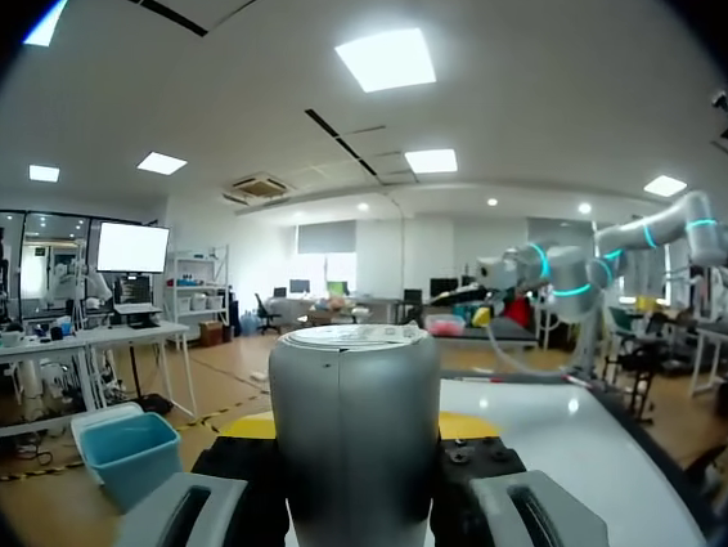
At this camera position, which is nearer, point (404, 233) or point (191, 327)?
point (191, 327)

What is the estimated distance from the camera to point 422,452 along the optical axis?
2.50 inches

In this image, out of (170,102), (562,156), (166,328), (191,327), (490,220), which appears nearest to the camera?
(166,328)

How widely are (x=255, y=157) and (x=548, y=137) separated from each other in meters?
3.44

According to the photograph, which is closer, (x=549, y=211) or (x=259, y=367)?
(x=259, y=367)

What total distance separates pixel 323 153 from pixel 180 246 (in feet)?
9.93

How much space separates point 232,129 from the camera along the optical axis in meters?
2.31

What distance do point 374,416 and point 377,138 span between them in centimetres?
309.7

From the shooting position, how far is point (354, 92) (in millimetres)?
1931

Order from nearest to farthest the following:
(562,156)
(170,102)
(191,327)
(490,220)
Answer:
1. (170,102)
2. (562,156)
3. (191,327)
4. (490,220)

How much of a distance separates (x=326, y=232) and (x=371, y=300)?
171.6cm

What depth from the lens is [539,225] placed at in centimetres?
422.3

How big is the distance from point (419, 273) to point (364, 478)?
196.02 inches

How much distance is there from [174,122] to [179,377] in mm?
2665

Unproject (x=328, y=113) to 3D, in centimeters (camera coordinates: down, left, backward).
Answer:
(-152.3, 33.0, -225.7)

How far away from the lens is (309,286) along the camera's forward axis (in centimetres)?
558.9

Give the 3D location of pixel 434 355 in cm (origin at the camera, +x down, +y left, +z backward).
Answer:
(2.4, -2.1, -7.6)

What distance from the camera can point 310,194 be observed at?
4.61m

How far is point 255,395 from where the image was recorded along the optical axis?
2206 millimetres

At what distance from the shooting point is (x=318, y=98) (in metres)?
2.00

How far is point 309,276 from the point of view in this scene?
5643mm

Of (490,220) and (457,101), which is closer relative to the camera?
(457,101)

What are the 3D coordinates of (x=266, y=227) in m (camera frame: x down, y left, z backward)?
(-1.058, 2.153, -5.758)
